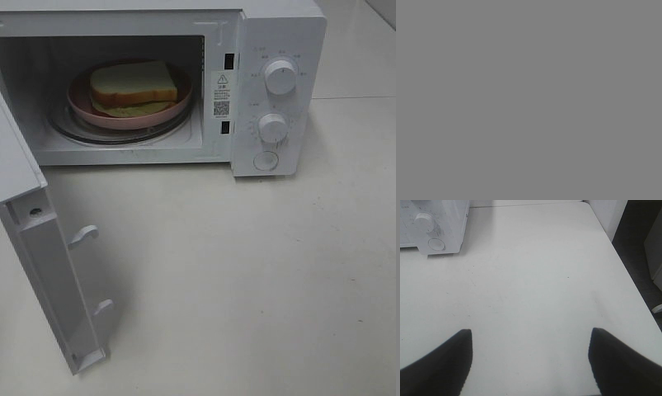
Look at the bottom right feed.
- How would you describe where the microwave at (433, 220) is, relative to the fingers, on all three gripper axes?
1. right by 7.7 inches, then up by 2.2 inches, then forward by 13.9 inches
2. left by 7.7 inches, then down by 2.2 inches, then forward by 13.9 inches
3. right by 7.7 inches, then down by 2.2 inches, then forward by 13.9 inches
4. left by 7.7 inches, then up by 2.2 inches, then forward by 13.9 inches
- 4.
